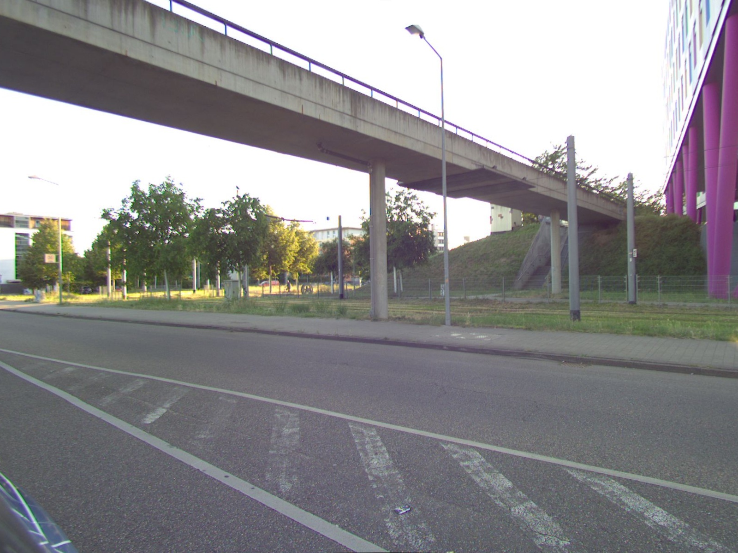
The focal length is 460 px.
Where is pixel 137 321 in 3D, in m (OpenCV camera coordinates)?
(-9.25, 1.77, 18.90)

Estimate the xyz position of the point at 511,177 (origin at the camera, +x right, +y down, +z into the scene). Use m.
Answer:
(6.57, -4.44, 20.92)

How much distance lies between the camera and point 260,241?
26.4 meters

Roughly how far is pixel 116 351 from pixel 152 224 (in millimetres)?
19614

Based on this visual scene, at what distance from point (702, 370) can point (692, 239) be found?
30.2m

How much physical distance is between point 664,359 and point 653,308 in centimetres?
1402

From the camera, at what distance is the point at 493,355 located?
9843 mm

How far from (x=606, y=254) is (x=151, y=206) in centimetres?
3193

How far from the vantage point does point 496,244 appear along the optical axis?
43840 mm

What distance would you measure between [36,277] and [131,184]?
42597 millimetres

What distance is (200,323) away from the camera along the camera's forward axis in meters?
17.7

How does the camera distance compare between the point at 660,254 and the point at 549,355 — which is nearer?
the point at 549,355

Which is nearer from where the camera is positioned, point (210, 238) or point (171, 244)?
point (210, 238)

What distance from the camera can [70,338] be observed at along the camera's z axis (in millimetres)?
13410

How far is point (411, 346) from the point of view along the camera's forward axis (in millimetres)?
11134

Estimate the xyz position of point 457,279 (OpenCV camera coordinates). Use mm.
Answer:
(7927, 272, 40707)

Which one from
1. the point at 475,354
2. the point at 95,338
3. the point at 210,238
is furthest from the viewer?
the point at 210,238

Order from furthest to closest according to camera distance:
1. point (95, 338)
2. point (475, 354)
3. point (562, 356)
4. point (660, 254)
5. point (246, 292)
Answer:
point (660, 254)
point (246, 292)
point (95, 338)
point (475, 354)
point (562, 356)

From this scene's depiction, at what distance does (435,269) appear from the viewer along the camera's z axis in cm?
4420

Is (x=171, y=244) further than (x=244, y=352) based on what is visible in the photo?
Yes

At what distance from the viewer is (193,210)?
1131 inches

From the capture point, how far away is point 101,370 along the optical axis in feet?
26.4

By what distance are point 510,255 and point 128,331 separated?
32.8 metres
